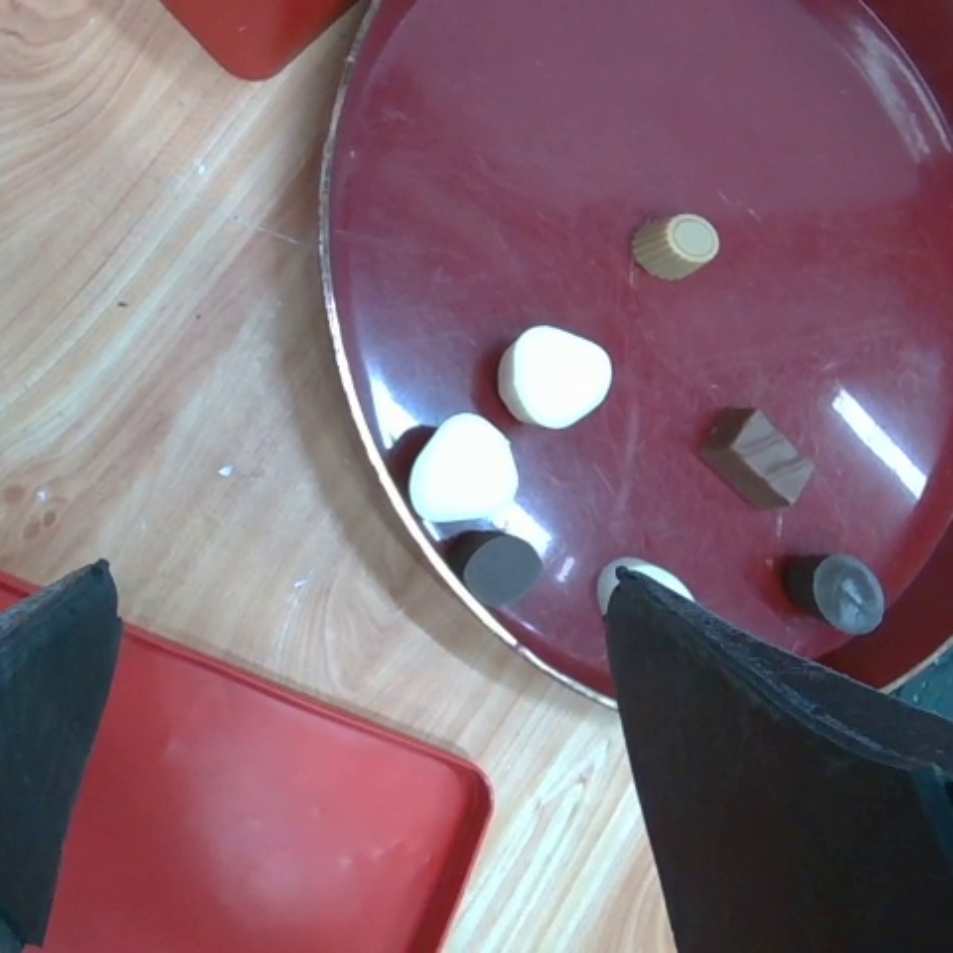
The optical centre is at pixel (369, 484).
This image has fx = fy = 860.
Prompt: Tell me the coordinates of the cream heart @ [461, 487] in the camera's frame of reference, where the axes are x right, y down, z forward, in metres.
Response: 0.027, 0.001, 0.249

Prompt: What would the coordinates of the red lid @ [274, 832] be in the camera's reference frame (x right, y down, z forward), in metres?
Response: -0.028, 0.102, 0.251

